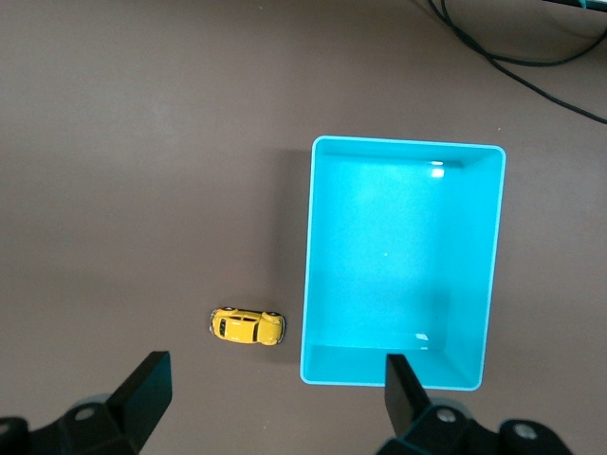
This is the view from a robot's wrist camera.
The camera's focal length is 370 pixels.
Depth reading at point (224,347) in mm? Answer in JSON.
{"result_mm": 579}
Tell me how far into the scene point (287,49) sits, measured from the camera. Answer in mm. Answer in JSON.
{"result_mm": 538}
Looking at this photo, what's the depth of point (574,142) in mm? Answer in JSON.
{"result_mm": 553}
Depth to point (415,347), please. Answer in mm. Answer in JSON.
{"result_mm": 577}
